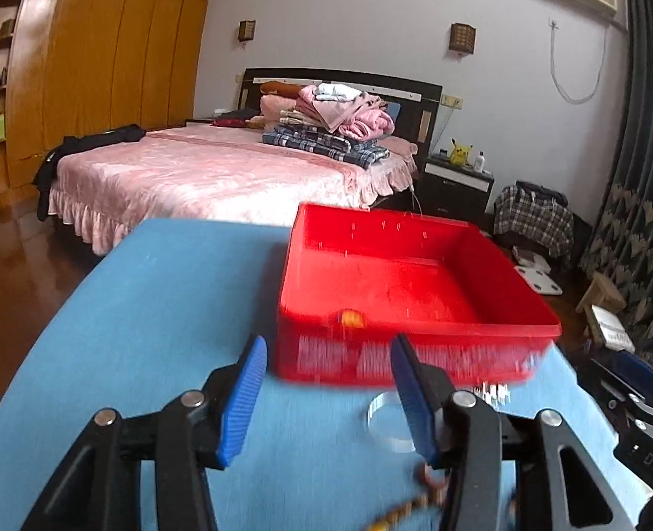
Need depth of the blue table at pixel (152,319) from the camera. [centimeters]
It's 25.4 cm away.
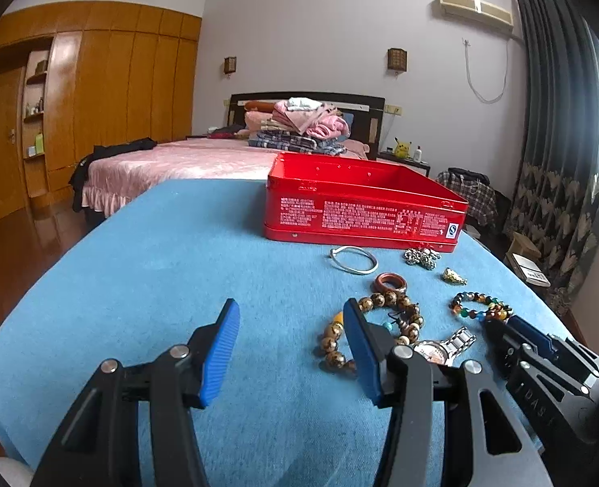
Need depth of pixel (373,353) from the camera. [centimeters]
It's 7.2 cm away.
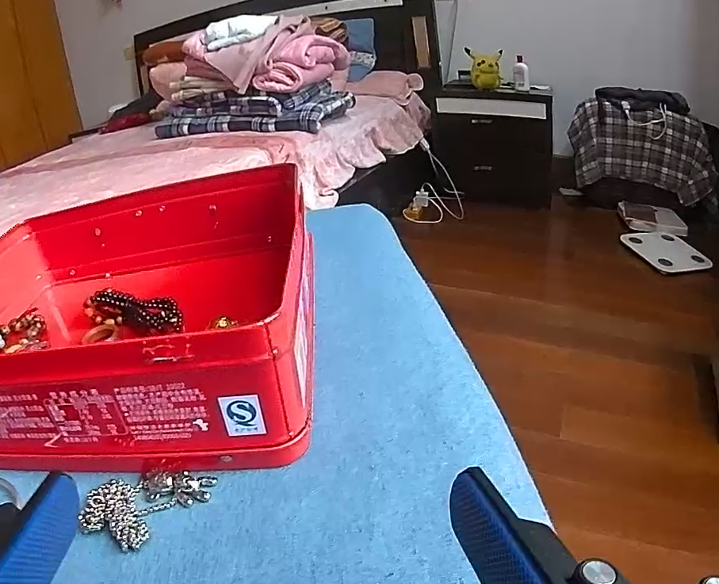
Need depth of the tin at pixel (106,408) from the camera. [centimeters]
It's 16.5 cm away.
